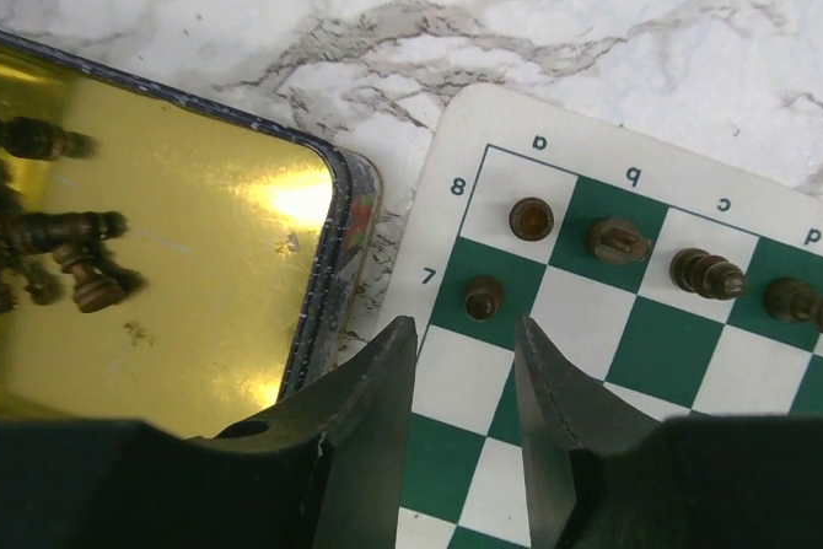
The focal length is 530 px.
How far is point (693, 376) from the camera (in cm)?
21.1
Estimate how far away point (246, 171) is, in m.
0.20
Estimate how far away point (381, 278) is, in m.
0.21
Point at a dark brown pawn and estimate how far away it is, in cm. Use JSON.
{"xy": [100, 294], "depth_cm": 19.8}
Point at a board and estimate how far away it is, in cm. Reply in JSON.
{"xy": [693, 355], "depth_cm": 21.1}
